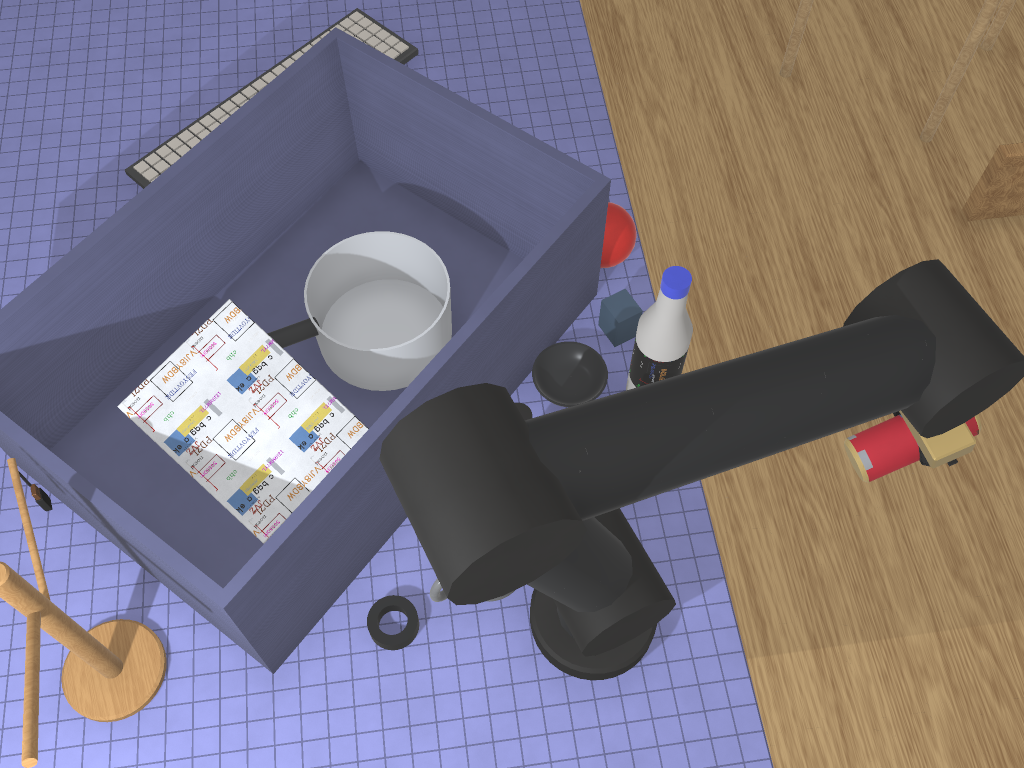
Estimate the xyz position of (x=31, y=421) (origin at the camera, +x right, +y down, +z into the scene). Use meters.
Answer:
(-0.536, 0.042, 1.168)

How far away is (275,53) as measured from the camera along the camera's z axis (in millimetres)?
1550

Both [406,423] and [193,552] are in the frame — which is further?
[193,552]

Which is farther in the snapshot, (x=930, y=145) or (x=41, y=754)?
(x=930, y=145)

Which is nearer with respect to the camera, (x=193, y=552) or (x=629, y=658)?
(x=629, y=658)

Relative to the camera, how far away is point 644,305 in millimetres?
1326

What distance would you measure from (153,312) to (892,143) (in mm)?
1923

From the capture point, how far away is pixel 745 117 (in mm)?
2569

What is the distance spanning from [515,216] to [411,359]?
9.08 inches

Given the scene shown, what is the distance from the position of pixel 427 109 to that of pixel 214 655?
0.664m

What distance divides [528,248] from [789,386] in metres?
0.616

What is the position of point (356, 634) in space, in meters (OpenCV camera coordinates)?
(-0.166, 0.267, 1.115)

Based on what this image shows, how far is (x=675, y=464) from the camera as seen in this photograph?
28.72 inches

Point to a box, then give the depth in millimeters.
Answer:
(244,420), 1074 millimeters

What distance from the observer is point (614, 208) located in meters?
1.308

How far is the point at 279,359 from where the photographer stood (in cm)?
108.9

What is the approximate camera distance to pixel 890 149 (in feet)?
8.259

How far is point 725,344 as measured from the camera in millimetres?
2241
